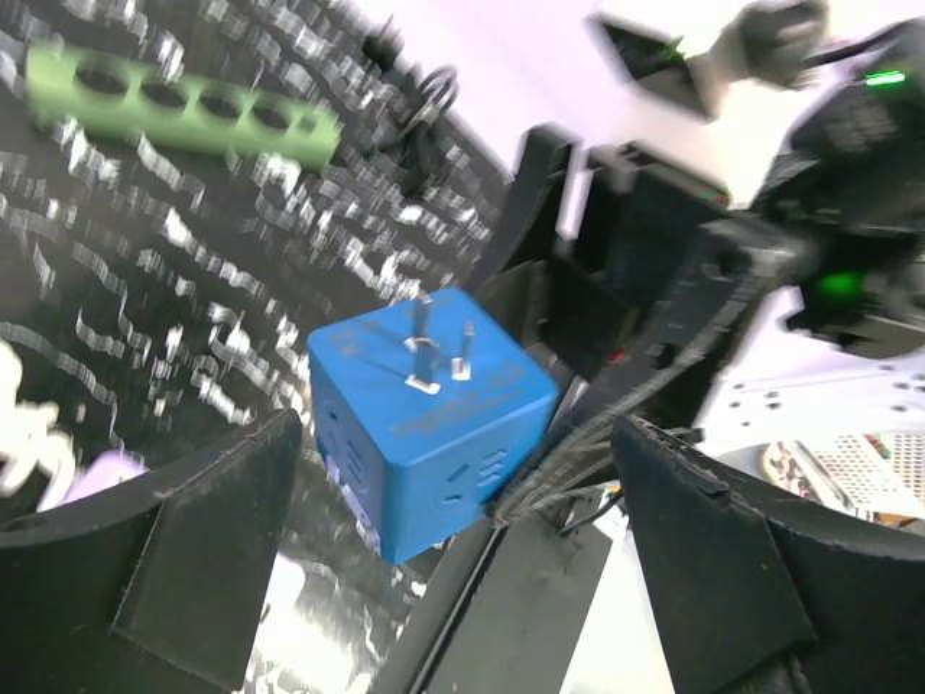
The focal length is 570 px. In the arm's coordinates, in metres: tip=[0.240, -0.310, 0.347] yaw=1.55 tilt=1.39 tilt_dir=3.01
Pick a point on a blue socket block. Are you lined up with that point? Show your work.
Blue socket block: pixel (419, 461)
Going straight down, the gripper lands at: (442, 434)
Gap right in the picture ≈ -0.005 m
Gap up in the picture ≈ -0.008 m
Picture right, in the arm's axes = (cos(yaw), sin(yaw)) = (cos(1.55), sin(1.55)) = (0.021, 1.000)
Picture up, in the arm's axes = (-sin(yaw), cos(yaw)) = (-1.000, 0.021)
Move = gap right × picture right + gap up × picture up = -0.005 × (0.021, 1.000) + (-0.008) × (-1.000, 0.021) = (0.008, -0.005) m
Target = tip + move = (0.240, -0.310) + (0.008, -0.005) = (0.248, -0.315) m
Distance to move = √(0.008² + (-0.005)²) = 0.009 m
Lined up (within 0.02 m)? 0.009 < 0.02, so yes
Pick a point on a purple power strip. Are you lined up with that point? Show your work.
Purple power strip: pixel (113, 469)
Going straight down, the gripper lands at: (442, 434)
Gap right in the picture ≈ -0.079 m
Gap up in the picture ≈ 0.045 m (as if seen from straight overhead; perspective puts the point's pixel below the landing spot)
Picture right, in the arm's axes = (cos(yaw), sin(yaw)) = (cos(1.55), sin(1.55)) = (0.021, 1.000)
Picture up, in the arm's axes = (-sin(yaw), cos(yaw)) = (-1.000, 0.021)
Move = gap right × picture right + gap up × picture up = -0.079 × (0.021, 1.000) + 0.045 × (-1.000, 0.021) = (-0.047, -0.078) m
Target = tip + move = (0.240, -0.310) + (-0.047, -0.078) = (0.193, -0.388) m
Distance to move = √((-0.047)² + (-0.078)²) = 0.091 m
Lined up (within 0.02 m)? 0.091 ≥ 0.02, so no
